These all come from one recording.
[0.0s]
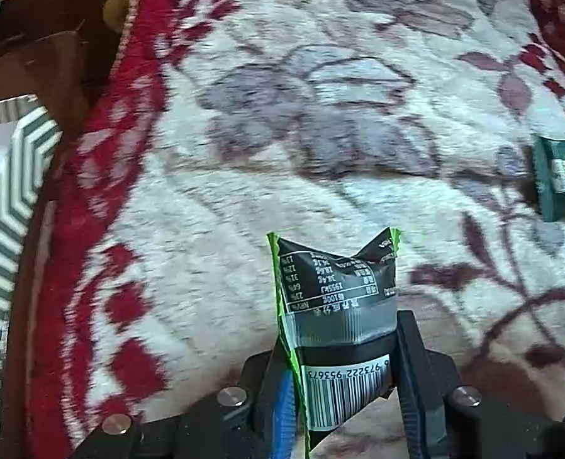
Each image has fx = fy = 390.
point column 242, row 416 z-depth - 0.077m
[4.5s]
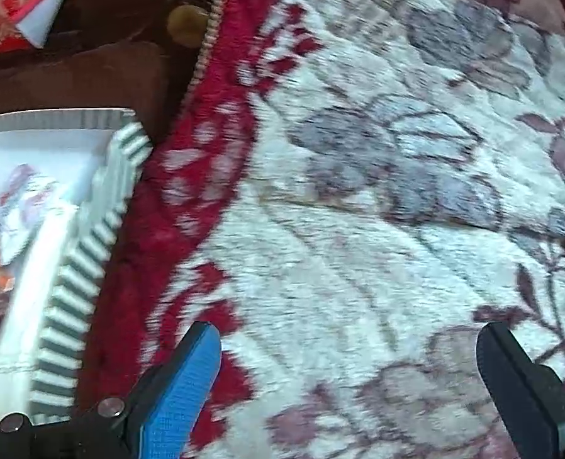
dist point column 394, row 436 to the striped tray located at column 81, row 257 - 0.188m
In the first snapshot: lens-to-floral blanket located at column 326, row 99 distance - 0.224m
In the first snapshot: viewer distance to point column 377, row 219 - 0.189m
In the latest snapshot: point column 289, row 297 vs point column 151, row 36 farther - Point column 151, row 36
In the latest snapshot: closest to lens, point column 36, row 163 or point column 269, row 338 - Point column 269, row 338
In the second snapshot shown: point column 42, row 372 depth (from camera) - 0.156m
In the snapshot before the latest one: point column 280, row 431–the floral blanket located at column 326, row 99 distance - 0.193m
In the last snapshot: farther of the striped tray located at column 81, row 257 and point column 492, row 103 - Point column 492, row 103
